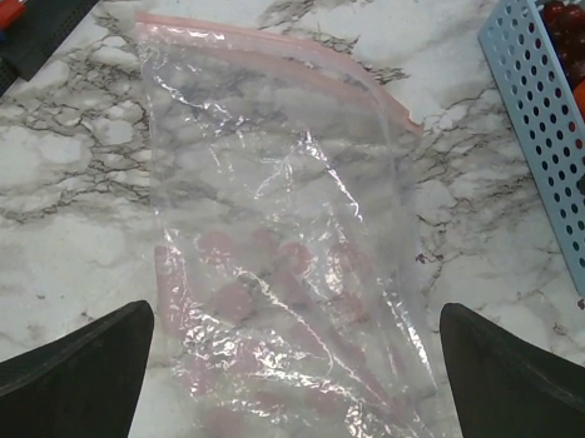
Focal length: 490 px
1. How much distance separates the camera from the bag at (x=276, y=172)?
41.3 centimetres
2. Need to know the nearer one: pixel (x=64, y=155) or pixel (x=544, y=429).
Pixel (x=544, y=429)
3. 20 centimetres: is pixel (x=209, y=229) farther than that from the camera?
Yes
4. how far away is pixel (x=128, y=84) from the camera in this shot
41.8 centimetres
